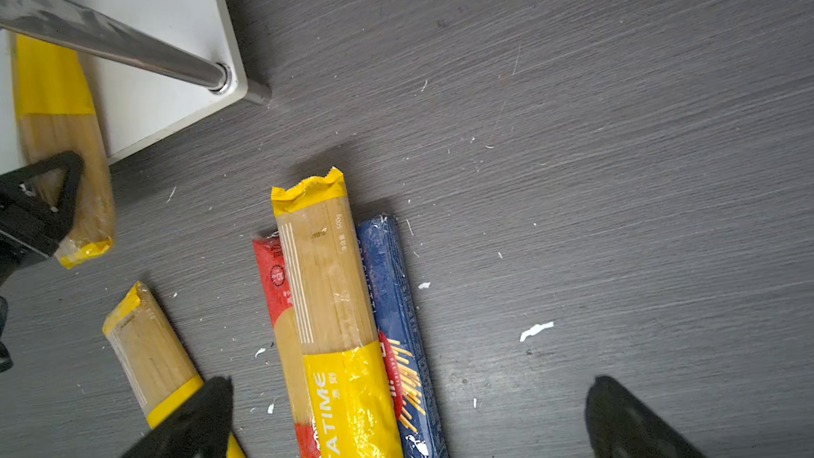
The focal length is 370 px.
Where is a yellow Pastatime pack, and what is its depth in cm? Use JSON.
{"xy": [350, 398], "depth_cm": 33.3}
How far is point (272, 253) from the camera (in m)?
0.40
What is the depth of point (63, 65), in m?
0.37
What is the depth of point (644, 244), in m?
0.33
